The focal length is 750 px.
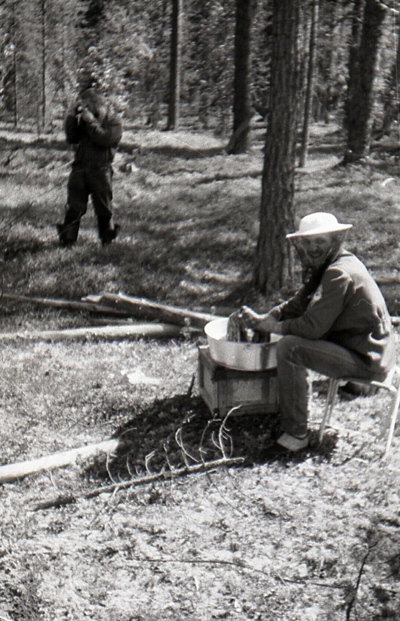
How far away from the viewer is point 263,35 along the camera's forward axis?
15409 mm

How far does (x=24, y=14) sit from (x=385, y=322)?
8.28 m

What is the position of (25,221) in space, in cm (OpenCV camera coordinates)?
(-275, -140, 1171)

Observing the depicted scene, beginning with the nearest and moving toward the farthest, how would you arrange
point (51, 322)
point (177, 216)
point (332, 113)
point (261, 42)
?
point (51, 322) → point (177, 216) → point (261, 42) → point (332, 113)

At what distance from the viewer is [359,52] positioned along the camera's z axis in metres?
14.8

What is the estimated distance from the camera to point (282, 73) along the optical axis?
733 cm

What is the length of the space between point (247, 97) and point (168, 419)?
12479mm

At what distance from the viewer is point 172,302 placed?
8.60m

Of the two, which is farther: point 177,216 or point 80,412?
point 177,216

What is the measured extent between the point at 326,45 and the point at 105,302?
9.83 metres

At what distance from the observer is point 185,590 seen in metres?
3.66

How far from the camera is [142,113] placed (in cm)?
1614

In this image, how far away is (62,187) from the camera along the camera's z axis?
1398cm

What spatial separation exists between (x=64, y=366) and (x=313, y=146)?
16321 mm

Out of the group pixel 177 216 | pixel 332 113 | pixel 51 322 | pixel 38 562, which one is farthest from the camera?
pixel 332 113

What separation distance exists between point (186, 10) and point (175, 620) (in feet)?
58.5

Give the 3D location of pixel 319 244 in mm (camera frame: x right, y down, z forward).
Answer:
(750, -419, 4692)

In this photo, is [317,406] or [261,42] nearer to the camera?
[317,406]

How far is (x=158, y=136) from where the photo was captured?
20.4 meters

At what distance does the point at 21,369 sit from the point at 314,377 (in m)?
2.55

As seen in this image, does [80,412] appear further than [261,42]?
No

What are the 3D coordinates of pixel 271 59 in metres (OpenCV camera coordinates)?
(0.72, -2.51, 7.41)

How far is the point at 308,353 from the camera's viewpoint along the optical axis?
4753mm
